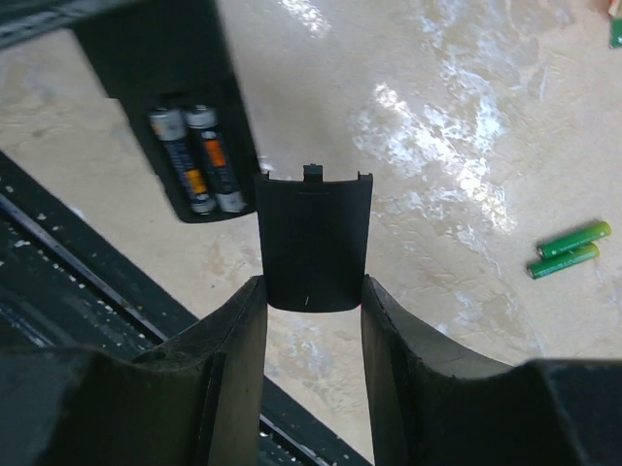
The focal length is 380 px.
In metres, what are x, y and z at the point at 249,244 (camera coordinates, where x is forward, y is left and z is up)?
(0.269, 0.049, -0.004)

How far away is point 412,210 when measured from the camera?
0.255 metres

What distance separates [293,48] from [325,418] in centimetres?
27.2

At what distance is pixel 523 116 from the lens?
0.771ft

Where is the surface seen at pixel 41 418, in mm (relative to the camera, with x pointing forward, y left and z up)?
(31, 23, -15)

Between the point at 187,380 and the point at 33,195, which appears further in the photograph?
the point at 33,195

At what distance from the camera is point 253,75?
0.240m

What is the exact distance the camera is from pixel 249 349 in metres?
0.096

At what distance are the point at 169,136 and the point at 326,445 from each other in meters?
0.284

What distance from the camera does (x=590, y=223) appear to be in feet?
0.818

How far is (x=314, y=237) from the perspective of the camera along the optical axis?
13.2 centimetres

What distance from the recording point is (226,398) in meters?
0.073

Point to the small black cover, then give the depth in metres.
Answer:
[313,238], 0.132 metres

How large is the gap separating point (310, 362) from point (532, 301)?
0.544 ft

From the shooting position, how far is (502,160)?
24.3cm

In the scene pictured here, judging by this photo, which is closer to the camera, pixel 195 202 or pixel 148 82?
pixel 148 82

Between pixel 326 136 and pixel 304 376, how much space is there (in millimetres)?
180

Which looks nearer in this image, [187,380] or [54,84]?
[187,380]
